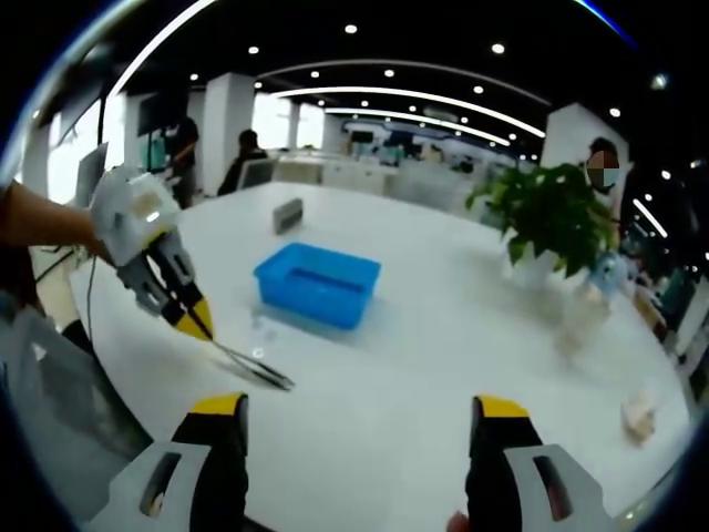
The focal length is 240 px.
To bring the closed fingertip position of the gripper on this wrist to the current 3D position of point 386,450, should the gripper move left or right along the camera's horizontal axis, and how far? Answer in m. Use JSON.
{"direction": "right", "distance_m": 0.024}

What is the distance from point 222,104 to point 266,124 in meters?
1.883

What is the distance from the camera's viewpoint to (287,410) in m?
0.207

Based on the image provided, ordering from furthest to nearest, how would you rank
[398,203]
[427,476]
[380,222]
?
[398,203]
[380,222]
[427,476]

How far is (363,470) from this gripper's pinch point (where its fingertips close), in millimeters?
116

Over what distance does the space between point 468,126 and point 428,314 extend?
5481mm

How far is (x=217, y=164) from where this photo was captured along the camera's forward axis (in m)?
2.961

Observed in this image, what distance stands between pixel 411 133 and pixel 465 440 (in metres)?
5.604

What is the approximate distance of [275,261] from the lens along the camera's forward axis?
362mm

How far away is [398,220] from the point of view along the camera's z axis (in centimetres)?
79.3

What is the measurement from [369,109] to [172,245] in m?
5.848

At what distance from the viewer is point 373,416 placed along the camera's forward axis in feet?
0.709

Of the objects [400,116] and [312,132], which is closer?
[400,116]

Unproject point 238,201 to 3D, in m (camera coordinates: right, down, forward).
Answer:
(-0.477, -0.328, 0.817)

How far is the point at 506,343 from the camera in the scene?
0.327 meters

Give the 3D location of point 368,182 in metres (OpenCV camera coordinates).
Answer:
(0.125, -1.154, 2.521)

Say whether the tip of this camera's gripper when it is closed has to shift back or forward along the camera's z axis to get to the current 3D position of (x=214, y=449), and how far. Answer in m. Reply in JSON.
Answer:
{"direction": "back", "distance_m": 0.072}

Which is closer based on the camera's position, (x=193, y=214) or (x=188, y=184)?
(x=193, y=214)

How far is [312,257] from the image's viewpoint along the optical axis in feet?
1.339

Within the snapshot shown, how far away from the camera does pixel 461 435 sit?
197 millimetres

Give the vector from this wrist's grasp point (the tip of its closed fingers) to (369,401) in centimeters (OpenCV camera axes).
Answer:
(0.9, 6.7, 10.5)

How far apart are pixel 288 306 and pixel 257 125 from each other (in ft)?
17.446

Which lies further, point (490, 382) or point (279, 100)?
point (279, 100)

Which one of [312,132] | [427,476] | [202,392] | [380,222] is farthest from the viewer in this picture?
[312,132]

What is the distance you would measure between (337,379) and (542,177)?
1.845 feet

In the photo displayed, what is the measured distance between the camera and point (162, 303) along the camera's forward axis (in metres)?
0.173

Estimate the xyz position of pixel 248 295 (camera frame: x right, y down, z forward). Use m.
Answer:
(-0.176, 0.020, 0.352)
